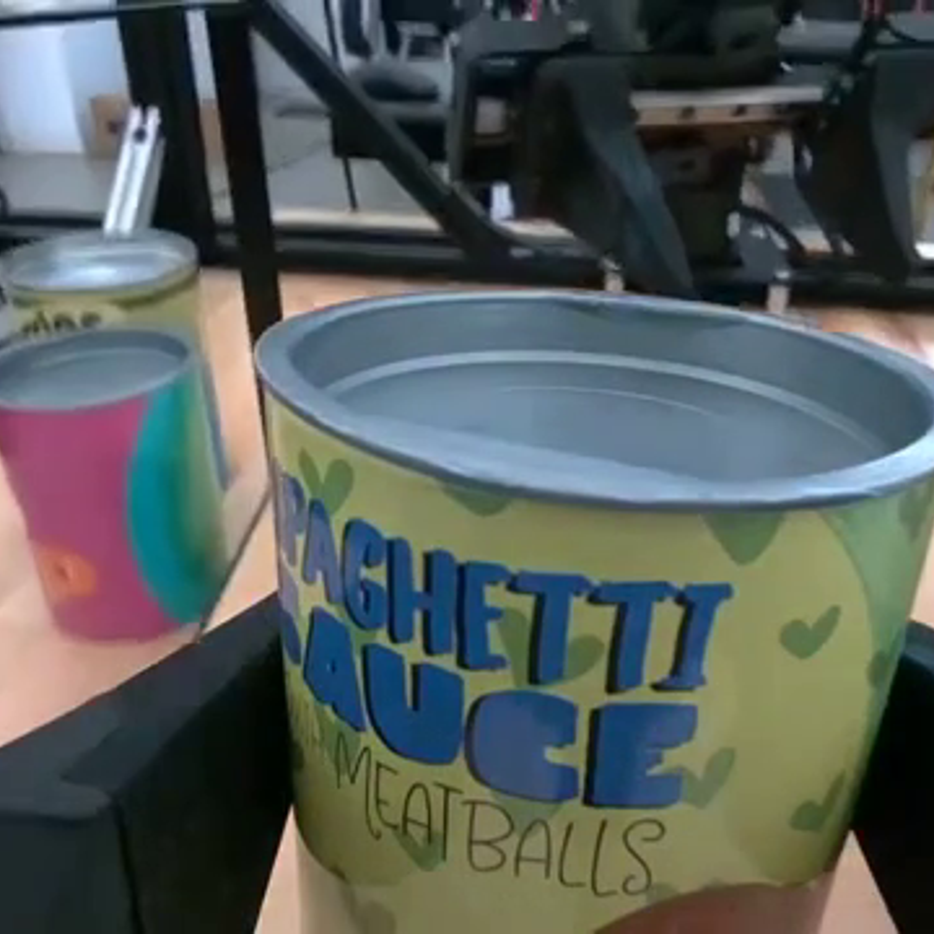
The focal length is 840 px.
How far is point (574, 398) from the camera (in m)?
0.109
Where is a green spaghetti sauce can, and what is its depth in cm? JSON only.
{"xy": [598, 592], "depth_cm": 5.9}
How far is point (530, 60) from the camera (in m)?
0.263
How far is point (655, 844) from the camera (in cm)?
6.7
